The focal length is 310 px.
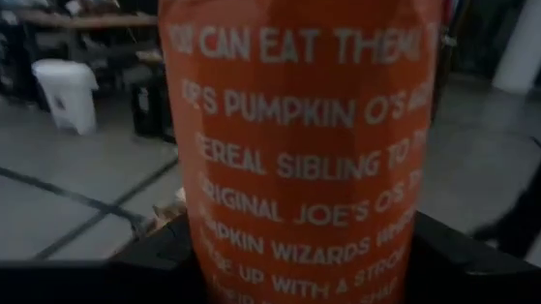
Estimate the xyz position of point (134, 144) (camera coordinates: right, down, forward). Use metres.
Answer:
(-1.344, -0.072, 3.087)

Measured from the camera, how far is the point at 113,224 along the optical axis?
2052 mm

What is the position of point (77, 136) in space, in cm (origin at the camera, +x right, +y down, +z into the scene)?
(-192.4, -15.0, 312.1)

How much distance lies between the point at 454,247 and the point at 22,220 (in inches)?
101.19

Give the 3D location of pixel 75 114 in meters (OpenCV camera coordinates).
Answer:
(-1.950, -0.372, 3.114)

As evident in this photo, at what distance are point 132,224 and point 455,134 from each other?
12.922 ft

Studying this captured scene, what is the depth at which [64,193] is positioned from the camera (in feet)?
7.54

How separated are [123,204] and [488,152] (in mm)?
3849

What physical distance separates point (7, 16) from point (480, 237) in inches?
172.67

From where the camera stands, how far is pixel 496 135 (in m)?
4.16

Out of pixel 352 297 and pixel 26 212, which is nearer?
pixel 352 297

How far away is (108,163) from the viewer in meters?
2.74

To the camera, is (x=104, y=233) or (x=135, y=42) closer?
(x=104, y=233)

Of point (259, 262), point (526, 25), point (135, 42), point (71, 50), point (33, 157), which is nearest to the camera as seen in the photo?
point (259, 262)

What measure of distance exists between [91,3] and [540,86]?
22.072 feet

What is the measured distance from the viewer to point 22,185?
234.4 centimetres

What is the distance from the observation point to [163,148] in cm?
308.3

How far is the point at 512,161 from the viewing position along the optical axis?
11.335 ft

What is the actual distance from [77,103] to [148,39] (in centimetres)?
151.2

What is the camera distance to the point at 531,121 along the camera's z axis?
4.84 m

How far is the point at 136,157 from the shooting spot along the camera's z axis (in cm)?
287.7

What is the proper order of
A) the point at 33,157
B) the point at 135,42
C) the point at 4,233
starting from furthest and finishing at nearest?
1. the point at 135,42
2. the point at 33,157
3. the point at 4,233
